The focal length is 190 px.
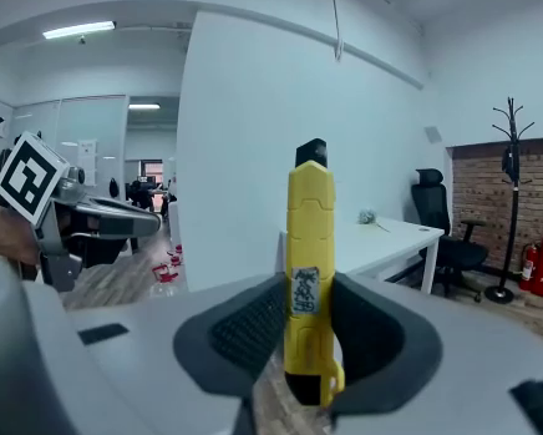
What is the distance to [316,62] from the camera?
106.8 centimetres

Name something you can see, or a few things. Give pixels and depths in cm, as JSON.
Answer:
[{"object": "yellow utility knife", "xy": [310, 236], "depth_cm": 10.9}, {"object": "small printed sticker", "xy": [304, 292], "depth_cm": 10.9}]

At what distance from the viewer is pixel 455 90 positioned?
3.837ft

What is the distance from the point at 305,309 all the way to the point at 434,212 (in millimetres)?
2002

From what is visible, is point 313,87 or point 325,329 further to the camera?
point 313,87

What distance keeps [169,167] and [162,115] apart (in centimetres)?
145.2

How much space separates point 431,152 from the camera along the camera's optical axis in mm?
1641

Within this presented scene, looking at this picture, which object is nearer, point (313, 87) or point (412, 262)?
point (313, 87)

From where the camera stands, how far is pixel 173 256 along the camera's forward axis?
5.272ft

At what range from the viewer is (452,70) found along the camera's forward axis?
3.623 ft

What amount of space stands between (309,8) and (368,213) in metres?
1.667

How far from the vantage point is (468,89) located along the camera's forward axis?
1021 mm

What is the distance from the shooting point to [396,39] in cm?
116.0

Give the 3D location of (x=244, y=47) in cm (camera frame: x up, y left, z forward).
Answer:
(105.6, 22.3, 92.2)

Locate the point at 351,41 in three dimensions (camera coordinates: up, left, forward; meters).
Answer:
(1.432, -0.609, 1.037)

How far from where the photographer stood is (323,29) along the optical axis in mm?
958

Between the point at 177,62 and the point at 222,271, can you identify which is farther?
the point at 177,62

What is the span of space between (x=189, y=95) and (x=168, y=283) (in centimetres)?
118.0
